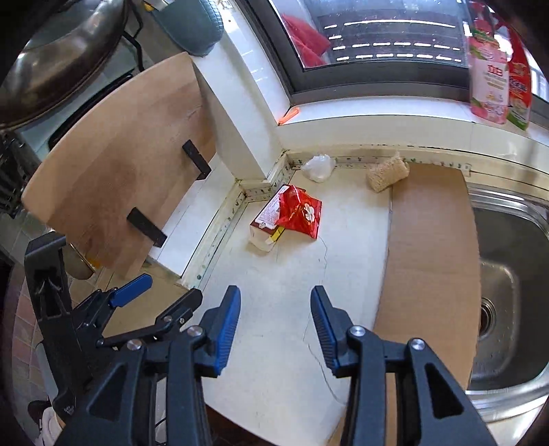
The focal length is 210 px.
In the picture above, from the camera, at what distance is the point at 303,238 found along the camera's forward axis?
1.237 ft

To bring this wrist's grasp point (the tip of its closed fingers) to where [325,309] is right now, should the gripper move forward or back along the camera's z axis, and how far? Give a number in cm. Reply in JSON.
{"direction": "back", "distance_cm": 3.5}

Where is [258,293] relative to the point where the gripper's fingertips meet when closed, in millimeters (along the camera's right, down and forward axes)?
(-29, 62, 220)

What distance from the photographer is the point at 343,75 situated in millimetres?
386

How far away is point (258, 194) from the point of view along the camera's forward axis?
19.35 inches

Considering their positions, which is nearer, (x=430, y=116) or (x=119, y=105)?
(x=119, y=105)

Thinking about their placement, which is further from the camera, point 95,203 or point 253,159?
point 253,159

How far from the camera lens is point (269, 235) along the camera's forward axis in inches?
15.00

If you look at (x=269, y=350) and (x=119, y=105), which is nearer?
(x=119, y=105)

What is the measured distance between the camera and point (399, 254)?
275mm

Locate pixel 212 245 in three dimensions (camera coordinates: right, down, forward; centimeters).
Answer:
(-13.4, 2.0, 44.0)

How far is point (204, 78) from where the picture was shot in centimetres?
26.7

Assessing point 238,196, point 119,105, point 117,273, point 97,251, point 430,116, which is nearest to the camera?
point 119,105

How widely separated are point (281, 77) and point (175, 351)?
578 millimetres

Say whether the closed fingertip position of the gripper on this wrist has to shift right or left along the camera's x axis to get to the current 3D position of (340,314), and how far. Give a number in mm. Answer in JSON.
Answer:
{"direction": "right", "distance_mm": 30}

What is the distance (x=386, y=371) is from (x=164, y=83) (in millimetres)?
364

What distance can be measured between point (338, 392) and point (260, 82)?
0.575 meters

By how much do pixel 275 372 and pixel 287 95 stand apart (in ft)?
1.967

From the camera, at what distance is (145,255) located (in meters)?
0.294

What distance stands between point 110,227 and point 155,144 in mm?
132

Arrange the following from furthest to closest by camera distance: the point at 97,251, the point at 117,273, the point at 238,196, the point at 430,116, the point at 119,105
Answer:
the point at 238,196 → the point at 430,116 → the point at 117,273 → the point at 97,251 → the point at 119,105

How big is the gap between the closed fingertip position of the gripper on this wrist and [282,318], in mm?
200

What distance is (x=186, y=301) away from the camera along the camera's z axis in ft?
0.527

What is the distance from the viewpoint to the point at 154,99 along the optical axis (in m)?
0.205

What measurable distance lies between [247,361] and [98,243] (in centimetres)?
27.6

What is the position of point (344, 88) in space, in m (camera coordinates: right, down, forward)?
(0.165, -0.352, 0.390)

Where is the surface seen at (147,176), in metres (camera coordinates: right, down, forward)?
(-0.183, -0.085, 0.253)
